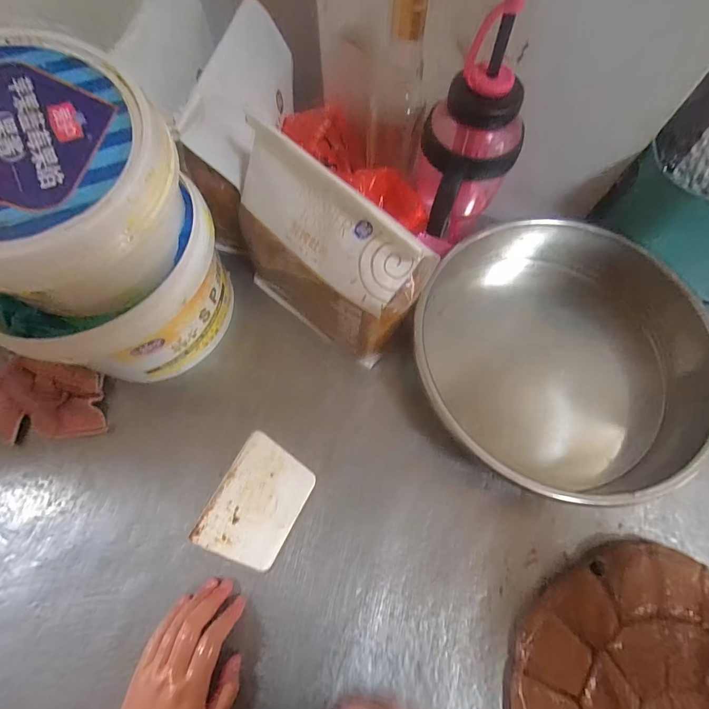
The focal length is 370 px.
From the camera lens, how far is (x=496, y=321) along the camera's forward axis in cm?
65.7

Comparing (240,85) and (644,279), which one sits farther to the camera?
(644,279)

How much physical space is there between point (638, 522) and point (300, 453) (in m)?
0.379

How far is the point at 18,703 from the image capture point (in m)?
0.359

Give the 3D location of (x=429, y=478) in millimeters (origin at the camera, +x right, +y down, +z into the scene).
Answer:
(86, 142, 430)

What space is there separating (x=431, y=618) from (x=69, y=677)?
14.15 inches

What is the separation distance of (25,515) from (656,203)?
0.790 metres

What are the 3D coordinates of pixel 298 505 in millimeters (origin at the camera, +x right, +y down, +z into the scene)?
(-61, 167, 415)

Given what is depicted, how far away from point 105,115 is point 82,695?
519 millimetres

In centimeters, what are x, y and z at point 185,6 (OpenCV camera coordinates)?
(-19.5, -40.1, 43.1)

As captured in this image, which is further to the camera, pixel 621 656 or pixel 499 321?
pixel 499 321

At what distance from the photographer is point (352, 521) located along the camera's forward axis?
1.357ft

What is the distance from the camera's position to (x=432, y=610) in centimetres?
38.3

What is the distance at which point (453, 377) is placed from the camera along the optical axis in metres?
0.703

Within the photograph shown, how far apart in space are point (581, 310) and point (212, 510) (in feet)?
1.846

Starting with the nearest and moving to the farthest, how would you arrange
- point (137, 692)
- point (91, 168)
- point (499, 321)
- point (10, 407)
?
point (91, 168)
point (137, 692)
point (10, 407)
point (499, 321)

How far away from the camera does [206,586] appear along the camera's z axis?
1.245 ft

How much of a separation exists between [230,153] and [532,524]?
0.518 m

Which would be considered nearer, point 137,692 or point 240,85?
point 137,692

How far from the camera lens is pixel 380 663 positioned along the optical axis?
36.7 centimetres

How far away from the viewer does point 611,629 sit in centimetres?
35.4

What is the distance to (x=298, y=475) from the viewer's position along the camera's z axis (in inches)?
16.71

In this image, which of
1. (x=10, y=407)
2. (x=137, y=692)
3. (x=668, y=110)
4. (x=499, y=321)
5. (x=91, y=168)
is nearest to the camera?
(x=91, y=168)
